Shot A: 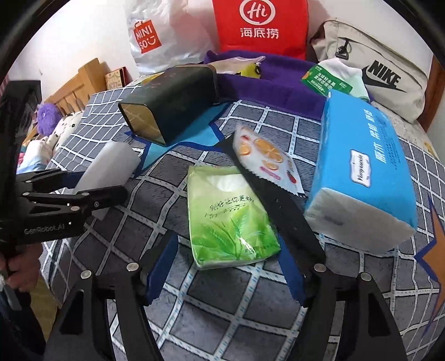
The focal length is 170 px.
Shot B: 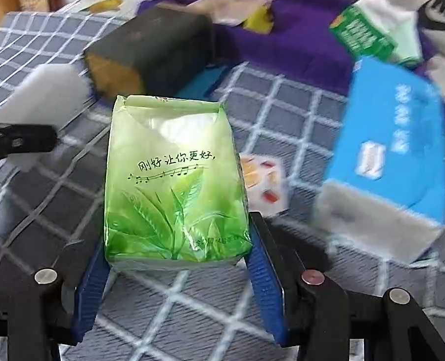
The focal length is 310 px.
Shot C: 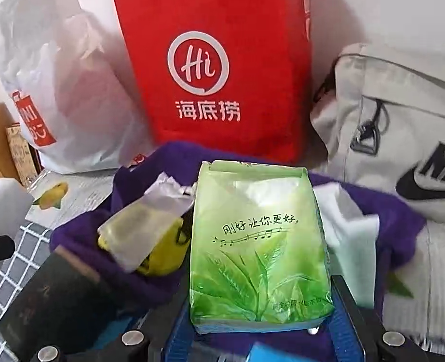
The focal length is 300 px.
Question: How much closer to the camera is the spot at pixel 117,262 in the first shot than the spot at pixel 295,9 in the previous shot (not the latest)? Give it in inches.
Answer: 11 in

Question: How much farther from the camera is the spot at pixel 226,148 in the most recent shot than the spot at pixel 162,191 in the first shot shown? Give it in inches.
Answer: 10 in

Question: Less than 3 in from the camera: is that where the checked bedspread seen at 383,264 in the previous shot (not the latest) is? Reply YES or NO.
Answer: NO

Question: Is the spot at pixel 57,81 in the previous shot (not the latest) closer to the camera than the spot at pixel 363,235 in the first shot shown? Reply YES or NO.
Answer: NO

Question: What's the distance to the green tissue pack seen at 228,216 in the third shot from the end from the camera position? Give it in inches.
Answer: 4 in

